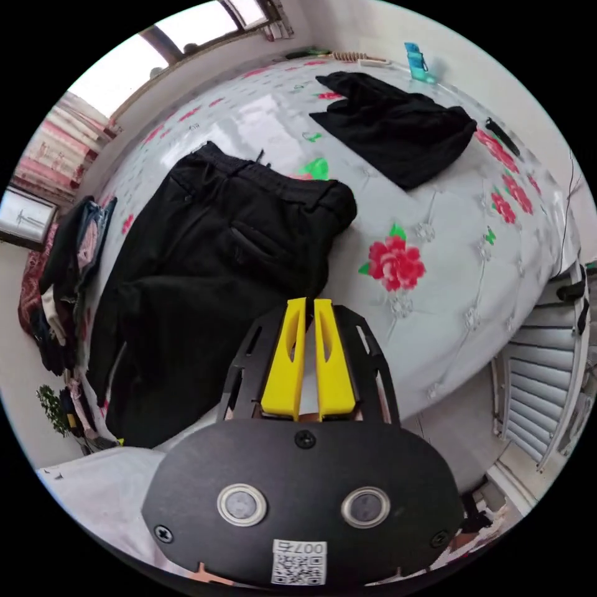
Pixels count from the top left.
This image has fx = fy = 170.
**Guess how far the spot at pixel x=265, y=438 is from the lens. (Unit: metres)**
About 0.044 metres

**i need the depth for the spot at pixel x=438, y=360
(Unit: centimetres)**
About 19.6 centimetres

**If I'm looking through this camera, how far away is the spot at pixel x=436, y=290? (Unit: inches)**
About 8.1 inches

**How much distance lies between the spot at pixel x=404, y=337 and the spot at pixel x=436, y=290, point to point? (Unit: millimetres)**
About 85 millimetres

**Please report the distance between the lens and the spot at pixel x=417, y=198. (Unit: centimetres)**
About 22.0 centimetres

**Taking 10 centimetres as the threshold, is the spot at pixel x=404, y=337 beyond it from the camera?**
Yes

